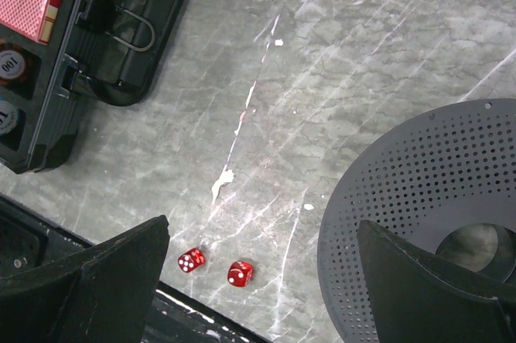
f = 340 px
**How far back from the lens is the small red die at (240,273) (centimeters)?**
About 29.8 centimeters

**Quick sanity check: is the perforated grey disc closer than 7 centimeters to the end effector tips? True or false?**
False

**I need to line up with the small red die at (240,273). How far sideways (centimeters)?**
Left: 2.5 centimeters

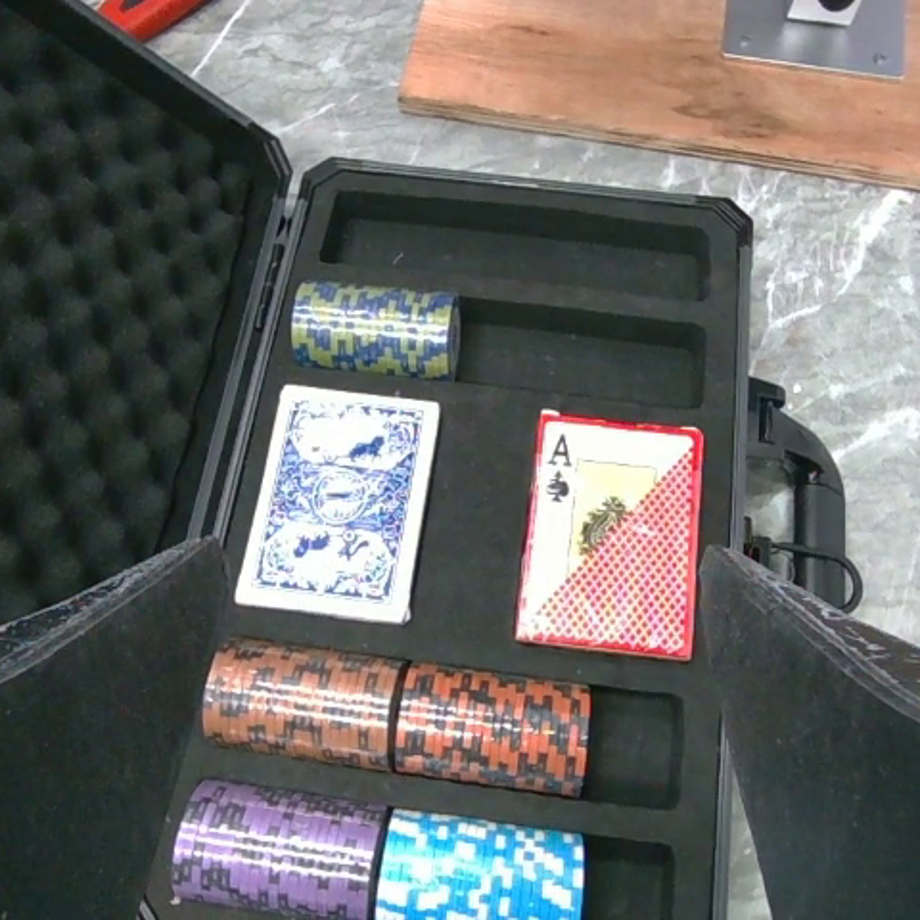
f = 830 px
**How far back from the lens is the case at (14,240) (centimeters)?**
About 31.2 centimeters

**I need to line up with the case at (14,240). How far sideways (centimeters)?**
Left: 17.8 centimeters

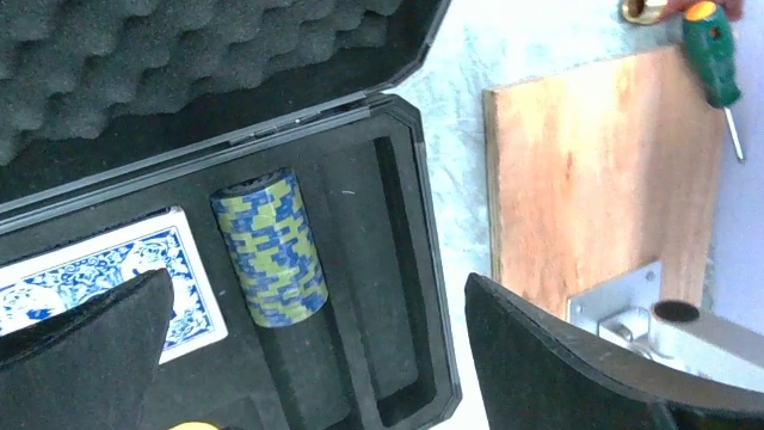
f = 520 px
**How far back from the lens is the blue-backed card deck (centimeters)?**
About 20.1 centimeters

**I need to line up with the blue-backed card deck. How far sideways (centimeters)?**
Left: 11.7 centimeters

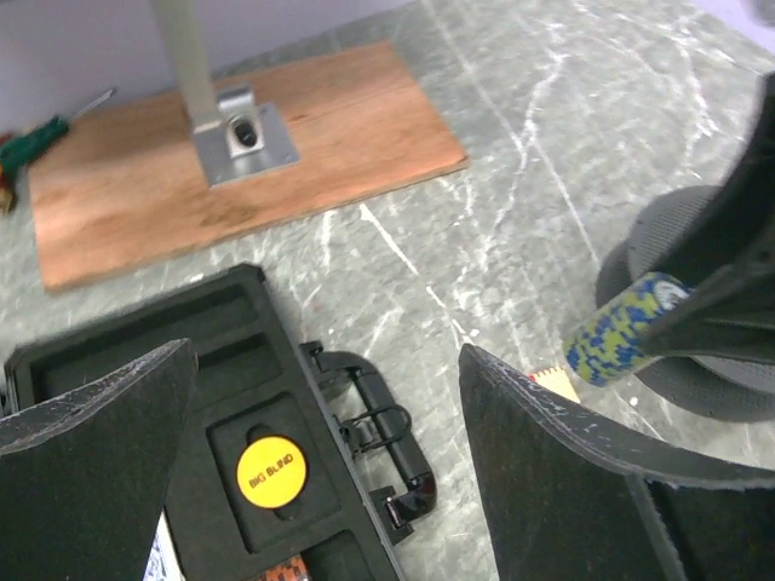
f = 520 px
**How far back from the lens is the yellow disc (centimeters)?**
About 36.8 centimeters

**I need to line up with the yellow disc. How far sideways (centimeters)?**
Left: 4.8 centimeters

